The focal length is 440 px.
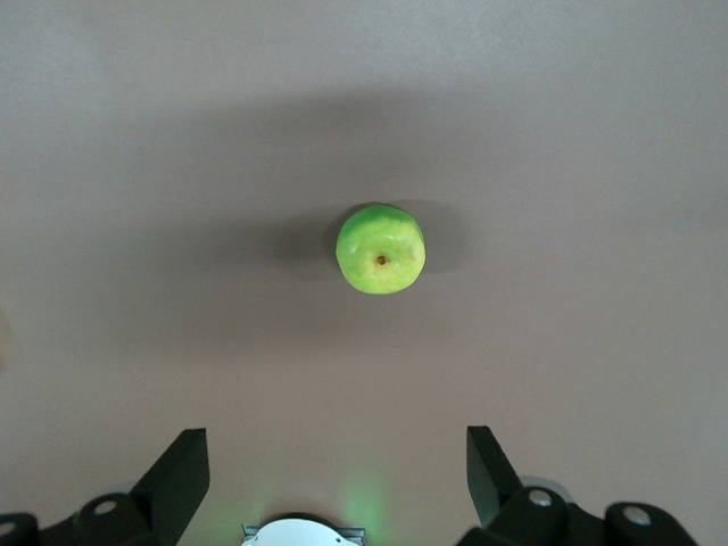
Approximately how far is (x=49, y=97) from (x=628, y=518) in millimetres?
513

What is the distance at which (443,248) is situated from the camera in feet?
1.457

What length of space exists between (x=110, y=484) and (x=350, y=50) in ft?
2.229

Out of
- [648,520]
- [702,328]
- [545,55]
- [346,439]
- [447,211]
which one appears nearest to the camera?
[648,520]

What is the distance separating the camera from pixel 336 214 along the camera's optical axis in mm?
435

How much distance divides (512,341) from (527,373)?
0.050m

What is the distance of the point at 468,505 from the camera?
0.616 meters

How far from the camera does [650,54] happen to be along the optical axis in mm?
355

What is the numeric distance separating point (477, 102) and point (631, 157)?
0.149 m

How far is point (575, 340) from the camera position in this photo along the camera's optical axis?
48.2 cm

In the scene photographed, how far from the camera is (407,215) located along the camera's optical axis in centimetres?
40.1

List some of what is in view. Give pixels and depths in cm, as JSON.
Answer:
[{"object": "apple", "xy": [382, 248], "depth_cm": 38.0}]

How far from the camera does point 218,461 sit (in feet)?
1.993

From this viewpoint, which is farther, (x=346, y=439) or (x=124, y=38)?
(x=346, y=439)

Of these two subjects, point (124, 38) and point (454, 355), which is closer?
point (124, 38)

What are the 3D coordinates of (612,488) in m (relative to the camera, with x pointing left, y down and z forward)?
(-0.328, 0.285, 0.582)

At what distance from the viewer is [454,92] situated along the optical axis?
37.8 cm

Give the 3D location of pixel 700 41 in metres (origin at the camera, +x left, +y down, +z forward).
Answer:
(-0.266, -0.186, 0.349)
